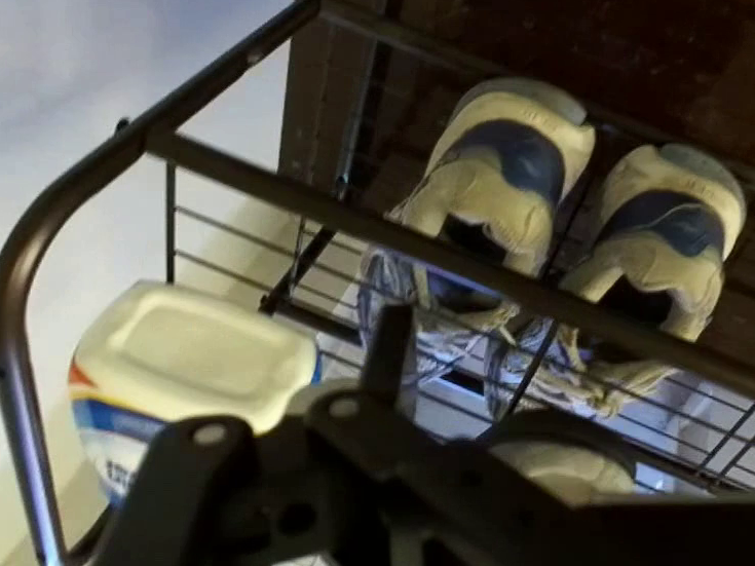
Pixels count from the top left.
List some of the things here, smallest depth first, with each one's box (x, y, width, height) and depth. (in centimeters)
1. white plastic container: [69, 281, 249, 220], 34.5 cm
2. beige and blue sneaker: [357, 78, 238, 302], 43.1 cm
3. beige and blue sneaker: [486, 145, 261, 272], 45.7 cm

